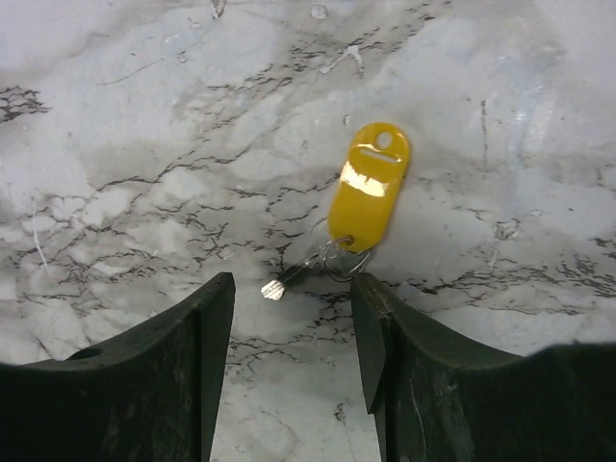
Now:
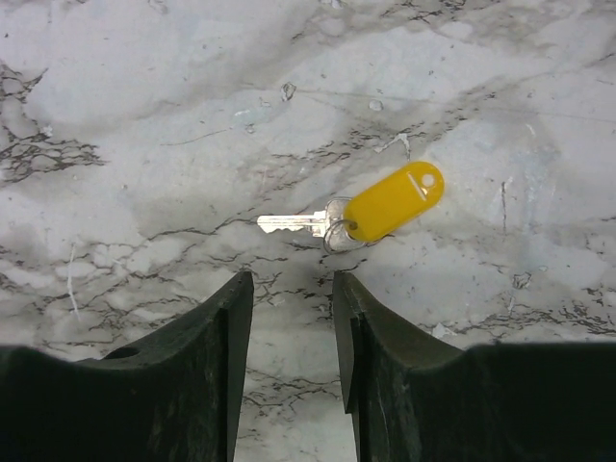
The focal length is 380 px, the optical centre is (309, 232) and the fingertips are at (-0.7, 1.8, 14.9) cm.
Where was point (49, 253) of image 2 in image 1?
[14, 208]
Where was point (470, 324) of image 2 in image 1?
[441, 283]
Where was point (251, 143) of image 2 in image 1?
[185, 75]
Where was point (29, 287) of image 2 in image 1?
[3, 242]
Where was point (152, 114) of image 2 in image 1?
[84, 49]
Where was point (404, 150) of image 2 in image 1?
[356, 68]
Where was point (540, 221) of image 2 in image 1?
[533, 151]
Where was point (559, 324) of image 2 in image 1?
[556, 284]
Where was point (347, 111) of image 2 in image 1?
[286, 23]
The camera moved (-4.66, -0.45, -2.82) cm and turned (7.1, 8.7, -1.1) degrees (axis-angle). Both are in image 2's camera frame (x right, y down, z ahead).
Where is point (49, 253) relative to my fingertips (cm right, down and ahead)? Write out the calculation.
In image 1: (14, 208)
Lens distortion: small
With the camera's turn undone = (14, 208) rotated by (-7.1, -8.7, 1.1) degrees = (-91, 248)
Parallax in x = -91 - 49 = -140 px
Pixels from centre = -91 - 309 = -400 px
Depth = (focal length × move right - pixels from centre × move ahead) / parallax = (380 × (-4.66) - (-400) × (-2.82)) / (-140) = (-1770.8 - 1128) / (-140) = -2898.8 / (-140) = 20.7 cm
Right of the camera ≈ -14.4 cm
Down from the camera ≈ 1.1 cm
Offset = (right, down, depth) - fingertips = (-14.4, 1.1, 20.7) - (-0.7, 1.8, 14.9) = (-13.7, -0.7, 5.8) cm
Between the fingers? no
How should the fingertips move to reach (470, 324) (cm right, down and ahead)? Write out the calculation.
In image 1: (441, 283)
Lens distortion: small
With the camera's turn undone = (441, 283) rotated by (-7.1, -8.7, 1.1) degrees = (380, 331)
Parallax in x = 380 - 470 = -90 px
Pixels from centre = 380 - 309 = 71 px
Depth = (focal length × move right - pixels from centre × move ahead) / parallax = (380 × (-4.66) - 71 × (-2.82)) / (-90) = (-1770.8 - (-200.22)) / (-90) = -1570.58 / (-90) = 17.5 cm
Right of the camera = (x - centre x) × depth / focal length = (470 - 309) × 17.5 / 380 = 7.4 cm
Down from the camera = (y - centre y) × depth / focal length = (324 - 232) × 17.5 / 380 = 4.2 cm
Offset = (right, down, depth) - fingertips = (7.4, 4.2, 17.5) - (-0.7, 1.8, 14.9) = (8.1, 2.4, 2.6) cm
Between the fingers? no
